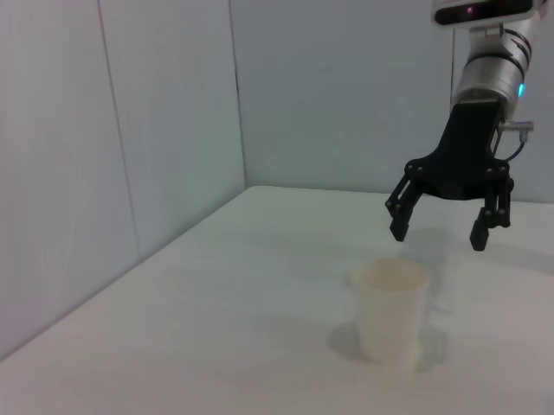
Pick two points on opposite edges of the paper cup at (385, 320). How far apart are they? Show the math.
Real size ~ 10.0 cm
Opposite edges: (381, 364), (392, 258)
Apparent size = sqrt((392 - 381)**2 + (364 - 258)**2) = 107 px
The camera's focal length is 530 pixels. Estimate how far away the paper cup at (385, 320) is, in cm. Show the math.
Depth = focal length * real size / apparent size = 530 * 10.0 / 107 = 49.5 cm
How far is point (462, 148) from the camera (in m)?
0.491
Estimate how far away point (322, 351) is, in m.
0.515
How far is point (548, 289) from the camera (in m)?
0.618
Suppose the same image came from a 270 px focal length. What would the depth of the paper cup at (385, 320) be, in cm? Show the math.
Depth = focal length * real size / apparent size = 270 * 10.0 / 107 = 25.2 cm
